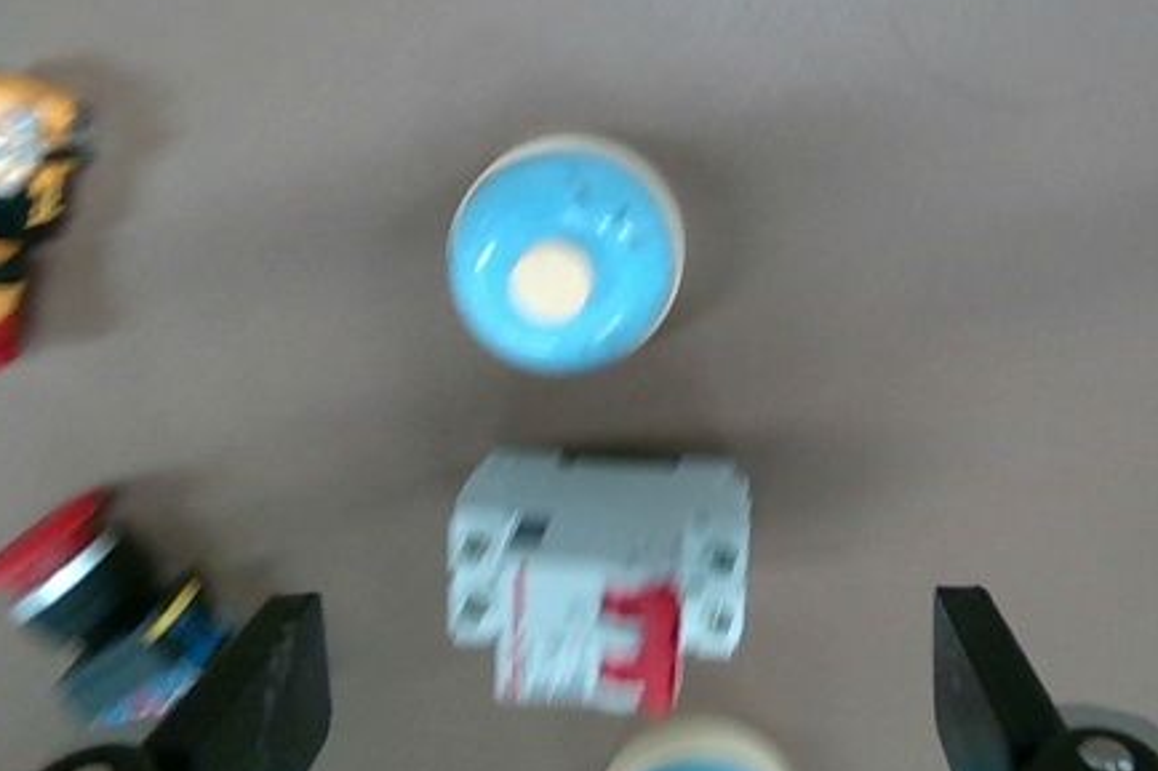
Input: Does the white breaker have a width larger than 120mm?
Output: no
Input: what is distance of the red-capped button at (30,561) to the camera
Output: about 280mm
